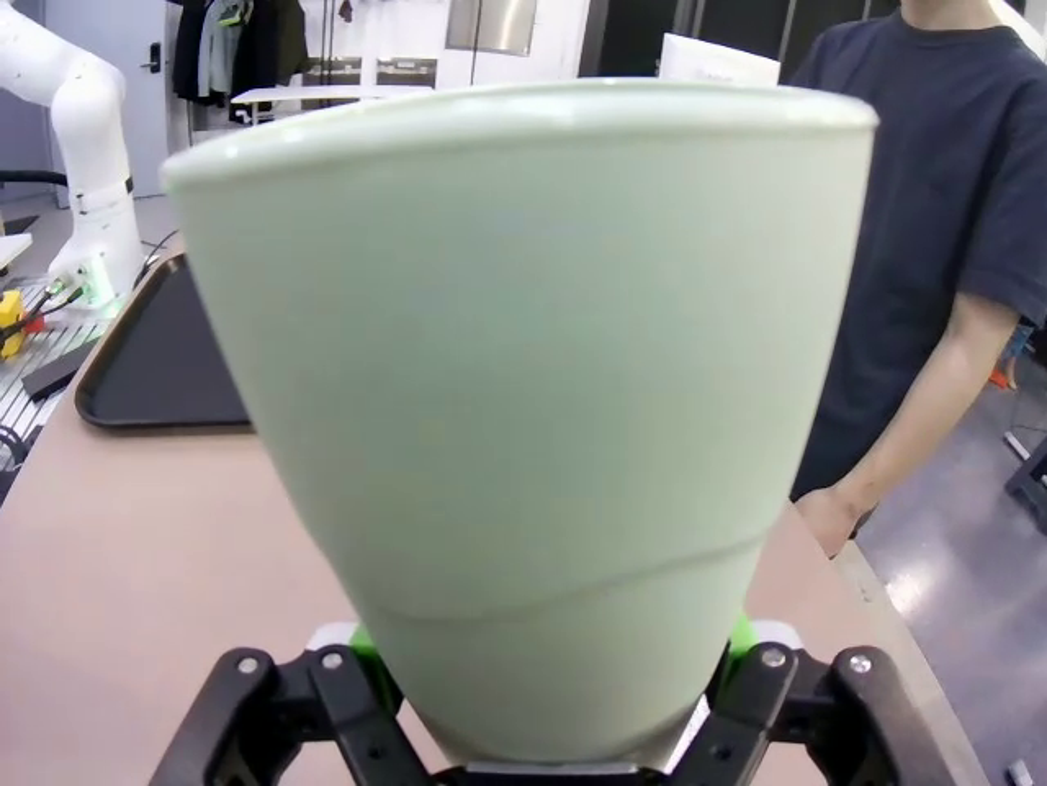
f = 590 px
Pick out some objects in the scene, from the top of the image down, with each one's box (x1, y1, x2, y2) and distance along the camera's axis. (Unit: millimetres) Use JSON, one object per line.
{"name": "dark jacket", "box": [172, 0, 208, 102], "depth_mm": 2901}
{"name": "white monitor", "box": [659, 34, 780, 87], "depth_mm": 2663}
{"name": "white table", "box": [231, 85, 432, 124], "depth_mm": 2775}
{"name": "black tray", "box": [75, 255, 250, 431], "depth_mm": 455}

